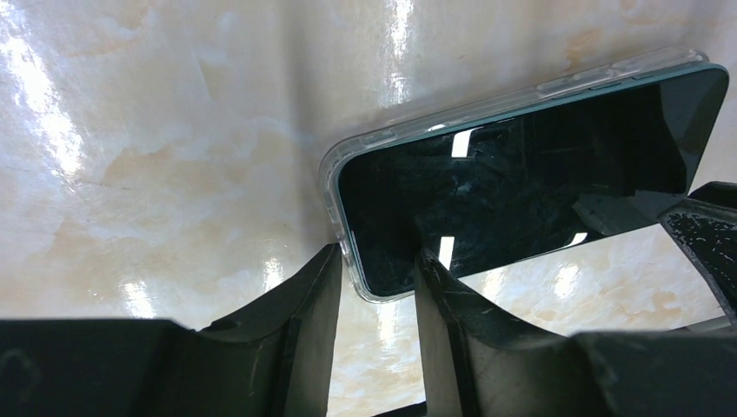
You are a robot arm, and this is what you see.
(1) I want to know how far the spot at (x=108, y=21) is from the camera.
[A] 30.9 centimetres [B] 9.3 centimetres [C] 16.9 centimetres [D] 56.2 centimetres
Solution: B
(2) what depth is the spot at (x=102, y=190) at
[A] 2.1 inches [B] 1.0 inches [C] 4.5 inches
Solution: C
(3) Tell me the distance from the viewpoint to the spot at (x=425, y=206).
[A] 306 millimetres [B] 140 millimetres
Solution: B
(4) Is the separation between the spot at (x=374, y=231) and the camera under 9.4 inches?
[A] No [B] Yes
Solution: B
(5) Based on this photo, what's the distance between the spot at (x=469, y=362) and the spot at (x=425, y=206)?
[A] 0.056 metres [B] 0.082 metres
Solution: B
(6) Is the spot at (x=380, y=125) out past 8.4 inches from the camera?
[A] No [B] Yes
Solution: A
